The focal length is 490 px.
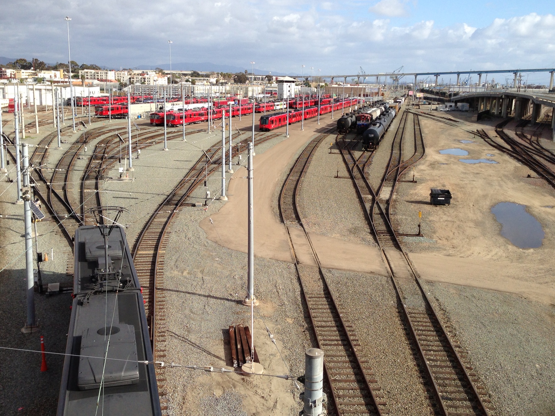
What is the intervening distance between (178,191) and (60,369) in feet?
60.8

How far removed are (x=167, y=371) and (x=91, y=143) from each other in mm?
39271

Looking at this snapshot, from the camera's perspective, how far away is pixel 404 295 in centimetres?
1686

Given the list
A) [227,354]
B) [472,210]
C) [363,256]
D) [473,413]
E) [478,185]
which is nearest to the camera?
[473,413]

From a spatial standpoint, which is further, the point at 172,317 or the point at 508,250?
the point at 508,250

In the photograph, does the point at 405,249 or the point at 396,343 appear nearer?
the point at 396,343

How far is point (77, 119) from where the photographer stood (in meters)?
69.1

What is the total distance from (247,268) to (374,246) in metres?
6.67

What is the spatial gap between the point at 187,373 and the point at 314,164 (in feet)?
96.1

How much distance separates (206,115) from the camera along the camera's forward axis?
7112 cm

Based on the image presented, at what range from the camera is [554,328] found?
1507 cm

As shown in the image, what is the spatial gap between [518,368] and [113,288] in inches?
411

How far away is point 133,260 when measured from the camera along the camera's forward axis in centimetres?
1831

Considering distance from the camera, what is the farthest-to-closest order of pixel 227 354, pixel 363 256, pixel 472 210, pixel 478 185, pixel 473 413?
1. pixel 478 185
2. pixel 472 210
3. pixel 363 256
4. pixel 227 354
5. pixel 473 413

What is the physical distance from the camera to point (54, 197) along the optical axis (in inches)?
1099

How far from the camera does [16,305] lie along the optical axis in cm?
1500

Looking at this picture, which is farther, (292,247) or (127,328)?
(292,247)

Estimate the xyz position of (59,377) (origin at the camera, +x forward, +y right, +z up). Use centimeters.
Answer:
(1169, -522, -406)

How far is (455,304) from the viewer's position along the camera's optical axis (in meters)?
16.4

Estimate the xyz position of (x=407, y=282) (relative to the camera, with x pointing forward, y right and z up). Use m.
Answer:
(18.03, 4.81, -2.74)

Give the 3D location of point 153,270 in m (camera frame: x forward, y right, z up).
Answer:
(17.80, -4.54, -2.28)

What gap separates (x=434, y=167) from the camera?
40.7m

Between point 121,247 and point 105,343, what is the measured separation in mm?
4554
